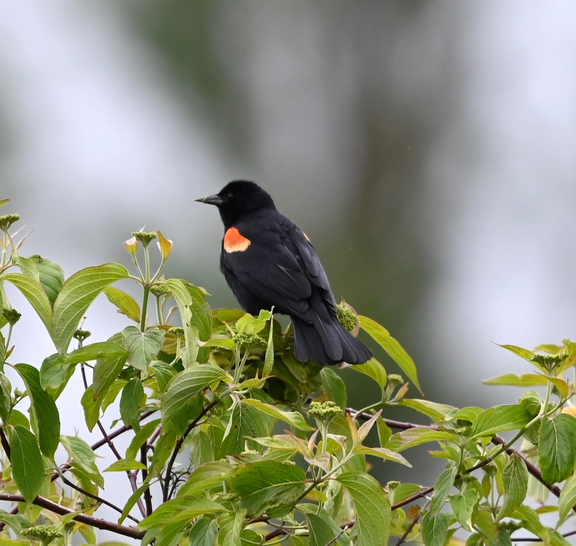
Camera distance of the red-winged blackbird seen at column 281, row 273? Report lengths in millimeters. I'd say 942mm.
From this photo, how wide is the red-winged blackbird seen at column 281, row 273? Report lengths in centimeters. roughly 7.7cm
